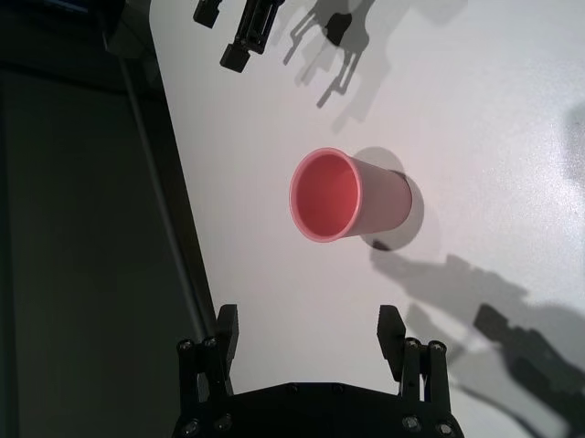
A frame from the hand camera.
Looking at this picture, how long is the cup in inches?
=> 3.8
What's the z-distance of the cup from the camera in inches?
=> 12.0
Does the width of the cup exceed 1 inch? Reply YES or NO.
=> YES.
